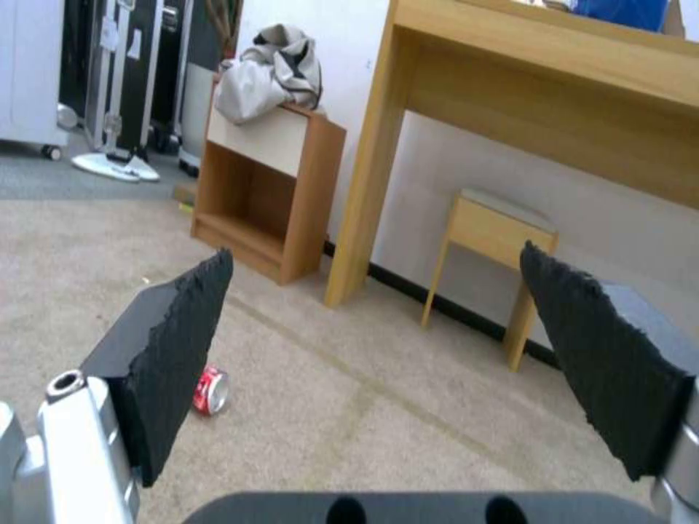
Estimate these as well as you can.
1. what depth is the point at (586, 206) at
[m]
1.355 meters
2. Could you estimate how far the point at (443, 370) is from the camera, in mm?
1072 millimeters
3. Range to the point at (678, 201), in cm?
118.6 centimeters
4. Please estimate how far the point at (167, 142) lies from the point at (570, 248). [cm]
237.0 centimeters
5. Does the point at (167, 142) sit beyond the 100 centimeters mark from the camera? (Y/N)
Y
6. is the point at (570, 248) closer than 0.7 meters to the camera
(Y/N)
N
